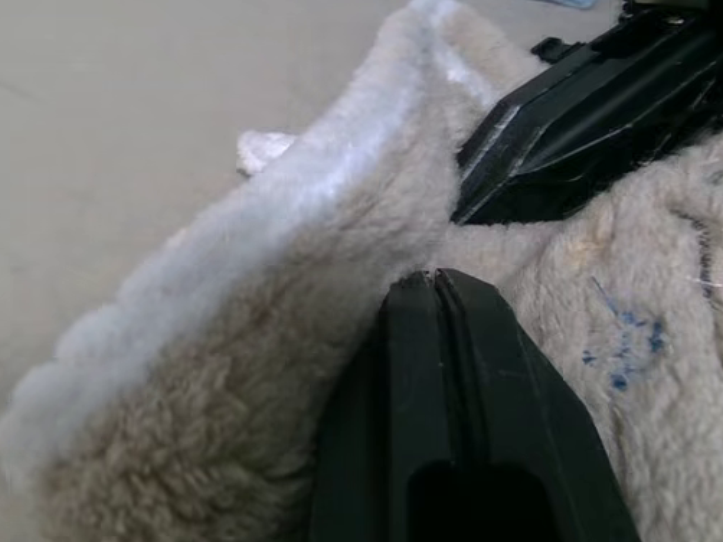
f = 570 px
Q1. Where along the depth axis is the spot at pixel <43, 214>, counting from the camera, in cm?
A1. It's roughly 13.3 centimetres from the lens.

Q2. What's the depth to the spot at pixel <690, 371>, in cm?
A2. I'd say 7.0 centimetres.

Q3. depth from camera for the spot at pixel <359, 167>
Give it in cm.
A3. 9.2 centimetres.

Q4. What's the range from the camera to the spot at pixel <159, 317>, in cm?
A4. 6.7 centimetres from the camera.

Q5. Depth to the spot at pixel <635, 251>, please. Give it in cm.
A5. It's roughly 8.9 centimetres from the lens.

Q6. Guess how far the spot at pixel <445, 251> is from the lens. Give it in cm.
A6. 9.8 centimetres or so.

